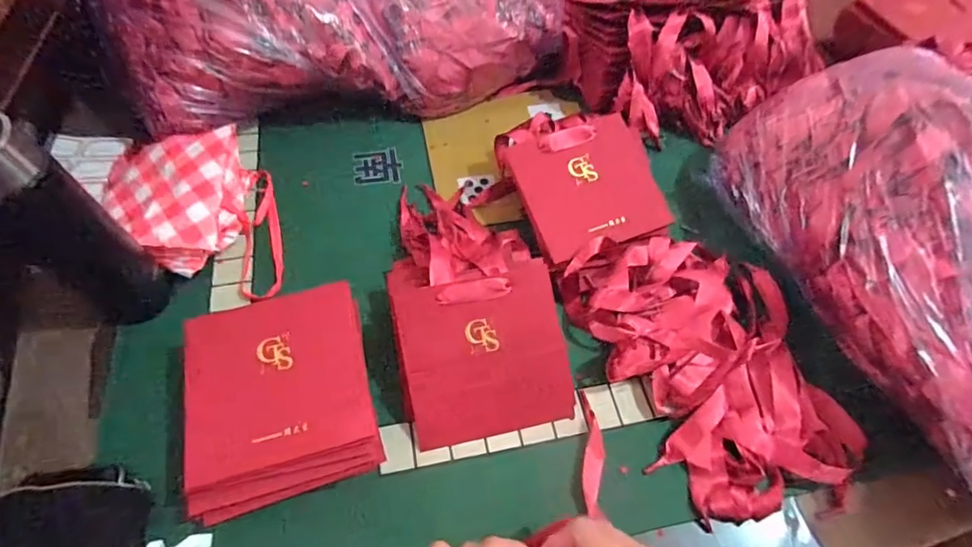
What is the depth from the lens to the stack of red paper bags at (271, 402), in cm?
40.8
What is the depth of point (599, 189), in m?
0.518
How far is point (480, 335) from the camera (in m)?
0.444
